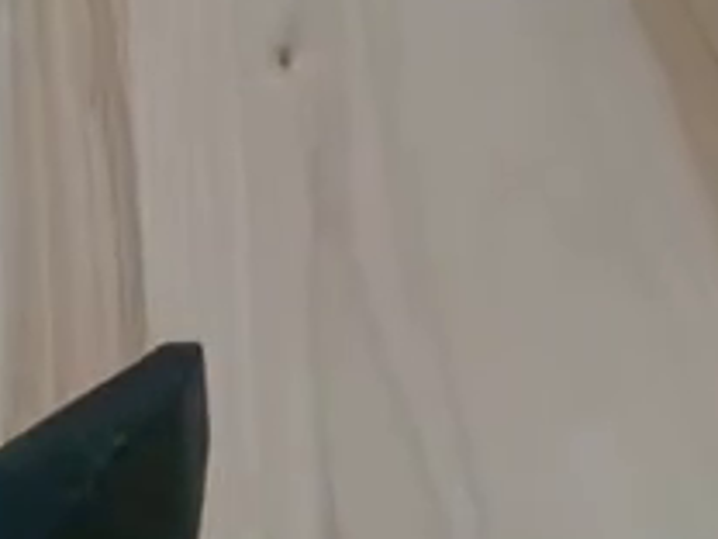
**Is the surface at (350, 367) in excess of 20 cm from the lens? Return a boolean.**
false

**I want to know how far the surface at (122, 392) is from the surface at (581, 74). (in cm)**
~12.1 cm

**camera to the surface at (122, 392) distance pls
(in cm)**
~9.4 cm

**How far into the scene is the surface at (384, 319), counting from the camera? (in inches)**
~6.9 in

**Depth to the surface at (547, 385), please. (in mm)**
~165 mm

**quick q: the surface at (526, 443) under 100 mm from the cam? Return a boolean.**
false

